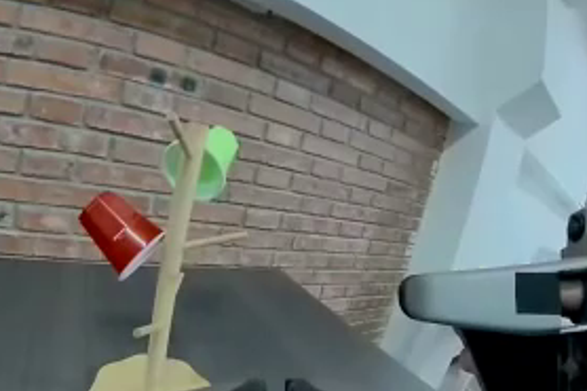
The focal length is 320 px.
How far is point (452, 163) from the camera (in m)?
1.25
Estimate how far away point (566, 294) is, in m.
0.12
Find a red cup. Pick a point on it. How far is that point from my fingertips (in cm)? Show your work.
Where the fingertips would meet: at (295, 372), depth ≈ 11.0 cm
Red cup: at (121, 233), depth ≈ 30.2 cm
Forward = object depth - fingertip depth = 30.2 - 11.0 = 19.2 cm
Right of the fingertips ≈ -15.9 cm
Down from the fingertips ≈ -4.4 cm
Total distance = √(forward² + right² + down²) = √(19.2² + (-15.9)² + (-4.4)²) = 25.3 cm
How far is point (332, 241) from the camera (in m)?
1.09
